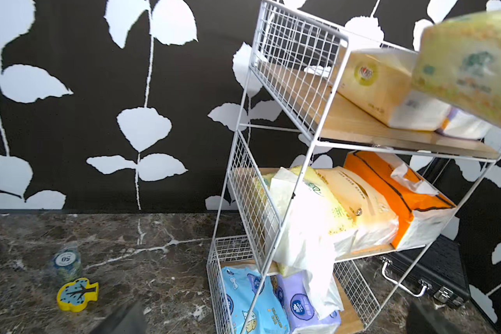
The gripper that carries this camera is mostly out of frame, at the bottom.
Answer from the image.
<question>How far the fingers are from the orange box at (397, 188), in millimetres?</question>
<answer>The distance from the fingertips to the orange box at (397, 188) is 338 millimetres.</answer>
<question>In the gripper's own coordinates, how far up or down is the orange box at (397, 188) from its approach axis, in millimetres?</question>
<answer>The gripper's vertical error to the orange box at (397, 188), expressed in its own frame, is 110 millimetres down.</answer>
